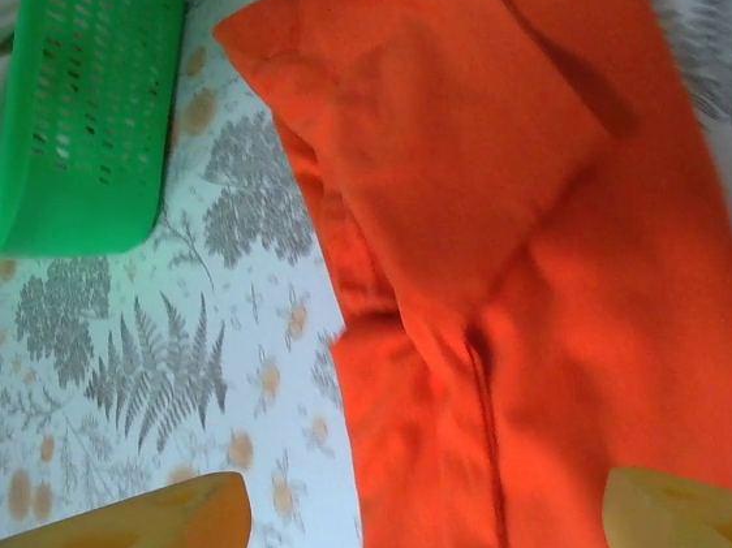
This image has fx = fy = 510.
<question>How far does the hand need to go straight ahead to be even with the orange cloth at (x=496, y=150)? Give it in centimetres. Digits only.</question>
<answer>11.8</answer>
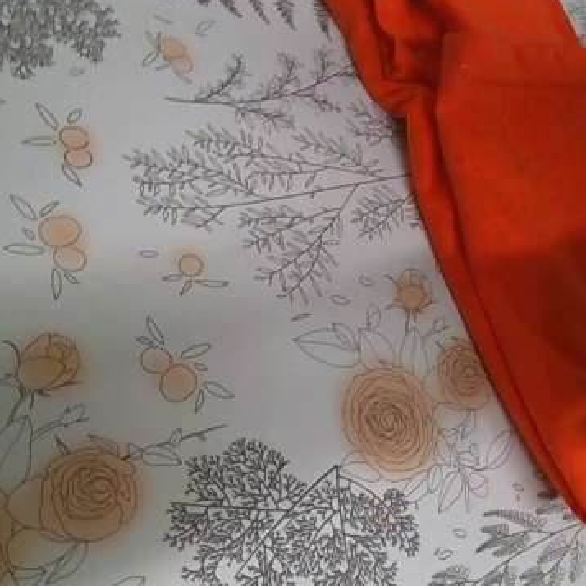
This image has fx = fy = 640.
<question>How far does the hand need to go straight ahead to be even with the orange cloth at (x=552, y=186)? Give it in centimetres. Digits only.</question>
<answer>21.3</answer>
